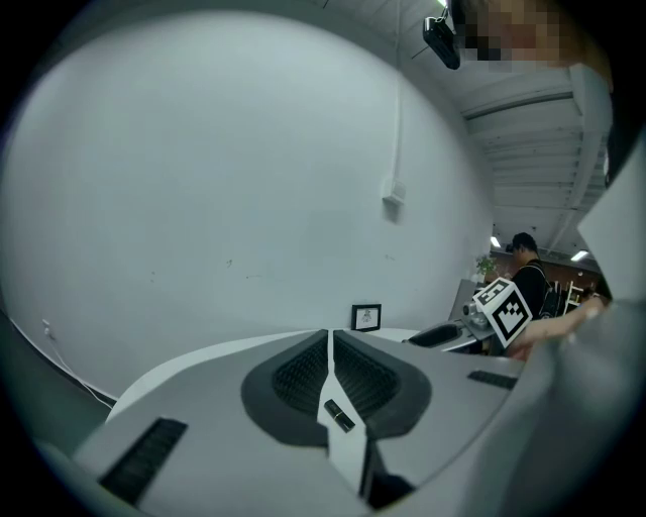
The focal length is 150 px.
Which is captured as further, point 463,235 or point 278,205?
point 463,235

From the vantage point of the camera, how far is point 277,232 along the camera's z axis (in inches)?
17.24

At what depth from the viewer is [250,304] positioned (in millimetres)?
438

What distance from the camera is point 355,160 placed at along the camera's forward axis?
0.491m

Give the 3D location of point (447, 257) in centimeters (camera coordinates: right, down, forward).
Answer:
(80.7, 0.0, 84.2)

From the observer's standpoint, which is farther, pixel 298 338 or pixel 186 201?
pixel 186 201

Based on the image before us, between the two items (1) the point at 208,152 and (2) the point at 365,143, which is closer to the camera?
(1) the point at 208,152

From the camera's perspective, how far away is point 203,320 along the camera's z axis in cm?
38.3

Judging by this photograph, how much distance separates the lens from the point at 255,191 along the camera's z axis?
1.292 feet

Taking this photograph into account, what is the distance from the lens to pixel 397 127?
1.750 feet

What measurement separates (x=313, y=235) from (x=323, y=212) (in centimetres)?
8.3

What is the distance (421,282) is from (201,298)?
3.197 ft

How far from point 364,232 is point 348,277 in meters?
0.177

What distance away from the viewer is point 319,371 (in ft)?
0.299

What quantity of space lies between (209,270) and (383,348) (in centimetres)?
47.2

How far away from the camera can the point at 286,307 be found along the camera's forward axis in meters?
0.484

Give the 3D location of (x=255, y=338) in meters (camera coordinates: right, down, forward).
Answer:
(-0.212, 0.250, 0.415)
